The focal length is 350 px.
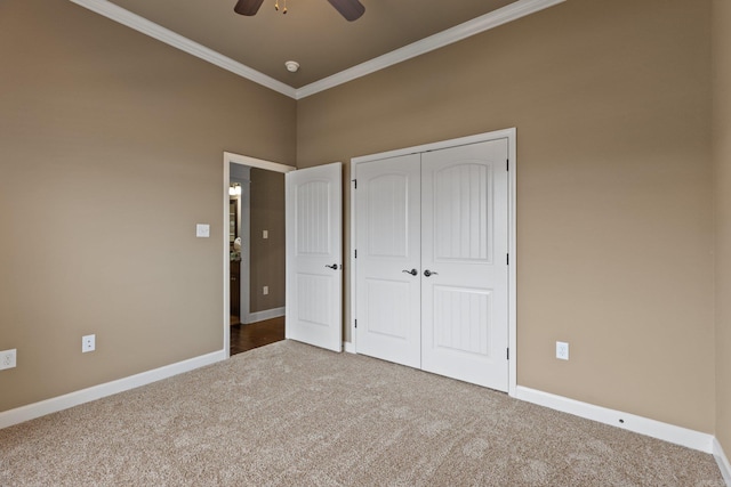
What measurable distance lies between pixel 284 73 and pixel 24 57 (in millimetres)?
2030

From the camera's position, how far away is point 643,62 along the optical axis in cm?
216

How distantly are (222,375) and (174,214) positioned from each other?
1.45m

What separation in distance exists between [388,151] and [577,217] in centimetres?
170

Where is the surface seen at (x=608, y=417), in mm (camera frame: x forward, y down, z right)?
(2254, 1120, 1556)

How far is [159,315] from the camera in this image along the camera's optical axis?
9.78 ft

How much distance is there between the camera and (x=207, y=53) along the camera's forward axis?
322 cm

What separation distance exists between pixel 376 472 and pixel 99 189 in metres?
2.69

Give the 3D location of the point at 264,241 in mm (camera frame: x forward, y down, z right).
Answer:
(5176, -34, -1488)

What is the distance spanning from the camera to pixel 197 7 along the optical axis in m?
2.63

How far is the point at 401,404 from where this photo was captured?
8.24ft

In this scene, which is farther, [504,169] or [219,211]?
[219,211]

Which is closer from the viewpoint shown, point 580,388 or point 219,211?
point 580,388

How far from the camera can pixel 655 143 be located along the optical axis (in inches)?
83.2

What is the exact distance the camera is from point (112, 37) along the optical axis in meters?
2.66

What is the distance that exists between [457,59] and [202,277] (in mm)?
2954

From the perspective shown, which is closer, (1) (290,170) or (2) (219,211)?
(2) (219,211)

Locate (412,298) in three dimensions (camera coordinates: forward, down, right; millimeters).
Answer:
(3184, 496, 429)

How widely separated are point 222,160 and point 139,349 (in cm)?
180

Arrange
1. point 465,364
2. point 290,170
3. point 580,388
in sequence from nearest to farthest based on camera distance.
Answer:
point 580,388 → point 465,364 → point 290,170

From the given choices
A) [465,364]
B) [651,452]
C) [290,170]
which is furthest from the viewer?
[290,170]

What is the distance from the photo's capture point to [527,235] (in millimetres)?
2584

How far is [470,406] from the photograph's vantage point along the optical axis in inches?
97.5
